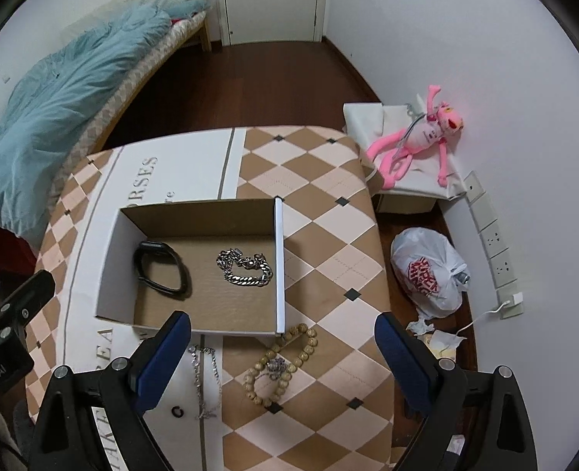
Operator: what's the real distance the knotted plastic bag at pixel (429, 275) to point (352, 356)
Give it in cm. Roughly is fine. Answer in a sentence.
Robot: Between the knotted plastic bag at pixel (429, 275) and point (352, 356), the distance is 43 centimetres.
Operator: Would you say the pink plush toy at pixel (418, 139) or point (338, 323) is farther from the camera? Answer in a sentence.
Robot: For the pink plush toy at pixel (418, 139) versus point (338, 323), the deeper object is the pink plush toy at pixel (418, 139).
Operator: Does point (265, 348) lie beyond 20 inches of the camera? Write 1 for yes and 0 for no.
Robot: 0
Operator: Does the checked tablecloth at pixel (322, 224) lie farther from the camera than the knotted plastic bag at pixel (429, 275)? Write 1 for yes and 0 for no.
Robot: 0
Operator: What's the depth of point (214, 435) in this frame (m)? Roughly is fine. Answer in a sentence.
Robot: The distance from the camera to point (214, 435) is 0.17 metres.
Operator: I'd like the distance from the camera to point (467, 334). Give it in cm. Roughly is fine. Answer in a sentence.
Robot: In this image, the depth of point (467, 334) is roughly 57 centimetres.
